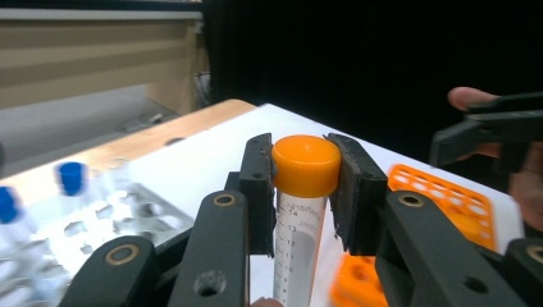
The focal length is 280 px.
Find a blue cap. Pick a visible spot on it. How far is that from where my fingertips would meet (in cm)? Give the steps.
Where the fingertips would meet: at (295, 158), depth: about 11.2 cm
Blue cap: at (71, 169), depth: about 18.3 cm
Forward = object depth - fingertip depth = 18.3 - 11.2 = 7.1 cm
Right of the fingertips: about -14.3 cm
Down from the fingertips: about 0.9 cm
Straight-line distance = sqrt(forward^2 + right^2 + down^2) = sqrt(7.1^2 + (-14.3)^2 + 0.9^2) = 16.0 cm
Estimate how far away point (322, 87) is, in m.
1.267
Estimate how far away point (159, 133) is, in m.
0.524
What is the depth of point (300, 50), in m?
1.282
